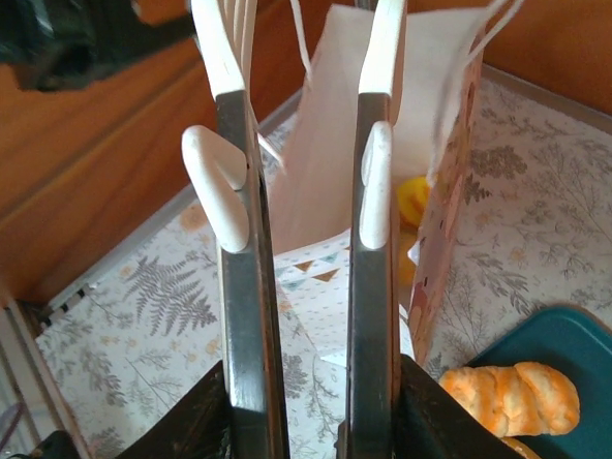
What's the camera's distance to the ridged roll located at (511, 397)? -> By my estimate, the ridged roll located at (511, 397) is 33.3 cm from the camera.
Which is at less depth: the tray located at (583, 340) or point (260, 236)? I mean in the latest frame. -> Looking at the tray located at (583, 340) and point (260, 236), what sits nearer the lens is point (260, 236).
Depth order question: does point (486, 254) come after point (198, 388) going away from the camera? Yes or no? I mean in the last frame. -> yes
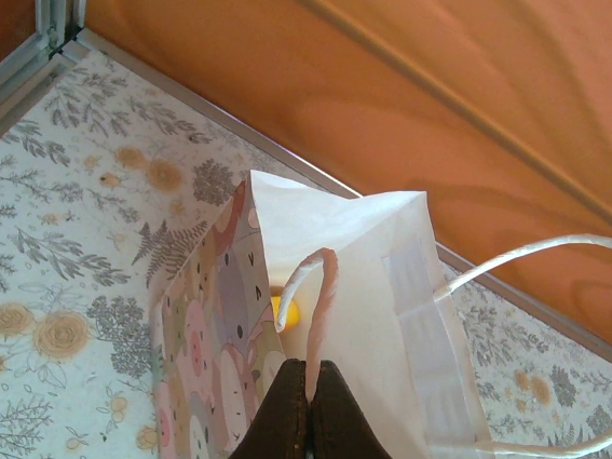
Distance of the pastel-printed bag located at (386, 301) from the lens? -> Looking through the camera, the pastel-printed bag located at (386, 301) is about 25.4 cm away.
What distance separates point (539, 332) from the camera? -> From where the picture was taken, point (539, 332) is about 67.5 cm away.
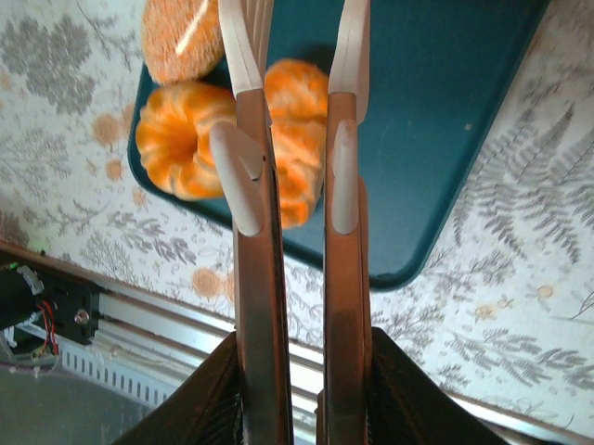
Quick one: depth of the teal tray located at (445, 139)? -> From where the picture was taken, the teal tray located at (445, 139) is about 24.3 cm away.
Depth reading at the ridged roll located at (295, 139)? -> Relative to the camera, the ridged roll located at (295, 139) sits at a depth of 22.9 cm.
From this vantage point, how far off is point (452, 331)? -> The depth of point (452, 331) is 26.9 cm.
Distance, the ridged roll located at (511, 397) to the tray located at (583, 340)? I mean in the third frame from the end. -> Taking depth into account, the ridged roll located at (511, 397) and the tray located at (583, 340) are 11.4 cm apart.
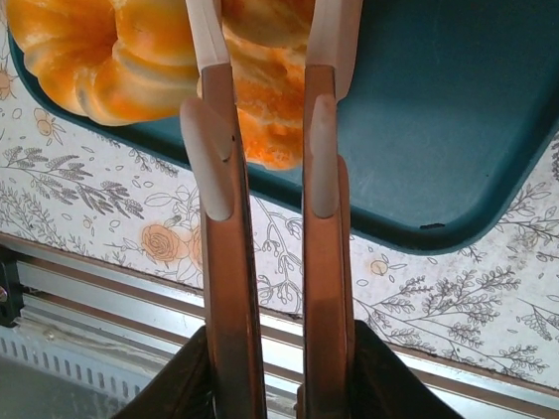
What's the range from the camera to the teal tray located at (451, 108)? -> By my estimate, the teal tray located at (451, 108) is 17.0 cm from the camera.
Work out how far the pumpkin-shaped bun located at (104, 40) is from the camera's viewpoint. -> The depth of the pumpkin-shaped bun located at (104, 40) is 16.9 cm.
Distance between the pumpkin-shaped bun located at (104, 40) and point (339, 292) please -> Straight-line distance, the pumpkin-shaped bun located at (104, 40) to point (339, 292): 15.7 cm.
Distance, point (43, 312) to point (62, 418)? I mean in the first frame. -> Straight-line distance, point (43, 312) to point (62, 418): 17.8 cm.
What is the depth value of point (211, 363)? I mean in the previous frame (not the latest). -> The z-distance from the camera to point (211, 363) is 7.2 cm.
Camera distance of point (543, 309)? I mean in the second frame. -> The scene depth at point (543, 309) is 70.9 cm.
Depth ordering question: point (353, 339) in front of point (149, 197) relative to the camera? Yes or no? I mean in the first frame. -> yes
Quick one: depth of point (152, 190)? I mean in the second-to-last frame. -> The depth of point (152, 190) is 32.1 cm.
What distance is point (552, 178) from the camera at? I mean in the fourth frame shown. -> Point (552, 178) has a depth from the camera of 17.4 cm.
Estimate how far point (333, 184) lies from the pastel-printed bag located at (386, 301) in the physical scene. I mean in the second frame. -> A string stretched from the pastel-printed bag located at (386, 301) to point (333, 184) would measure 37.2 cm.
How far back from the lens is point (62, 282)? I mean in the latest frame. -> The estimated depth of point (62, 282) from the camera is 28.4 cm.
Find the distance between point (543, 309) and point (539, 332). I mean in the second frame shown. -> The distance of point (543, 309) from point (539, 332) is about 5.3 cm.
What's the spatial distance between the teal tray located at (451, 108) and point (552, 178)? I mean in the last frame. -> As the crow flies, the teal tray located at (451, 108) to point (552, 178) is 5.6 cm.
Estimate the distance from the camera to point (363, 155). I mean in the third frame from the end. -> Along the camera's viewing axis, point (363, 155) is 58.2 cm out.
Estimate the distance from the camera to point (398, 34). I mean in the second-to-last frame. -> Point (398, 34) lies at roughly 24.1 cm from the camera.
